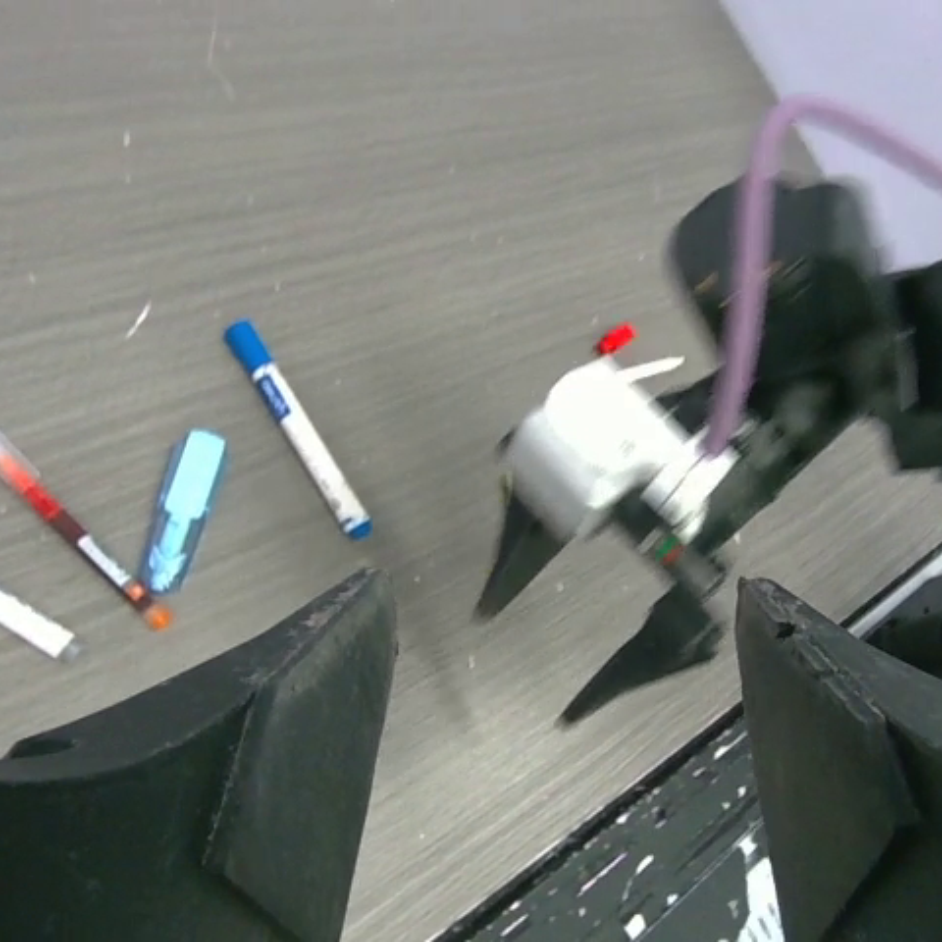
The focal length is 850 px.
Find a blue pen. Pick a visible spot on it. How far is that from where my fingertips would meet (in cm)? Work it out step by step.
Where the fingertips would meet: at (562, 578), depth ≈ 14.9 cm
Blue pen: at (244, 342), depth ≈ 48.8 cm
Forward = object depth - fingertip depth = 48.8 - 14.9 = 33.9 cm
Right of the fingertips ≈ -18.9 cm
Down from the fingertips ≈ -9.5 cm
Total distance = sqrt(forward^2 + right^2 + down^2) = sqrt(33.9^2 + (-18.9)^2 + (-9.5)^2) = 40.0 cm
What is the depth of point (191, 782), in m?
0.068
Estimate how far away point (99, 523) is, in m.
0.430
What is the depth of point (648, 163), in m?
0.734
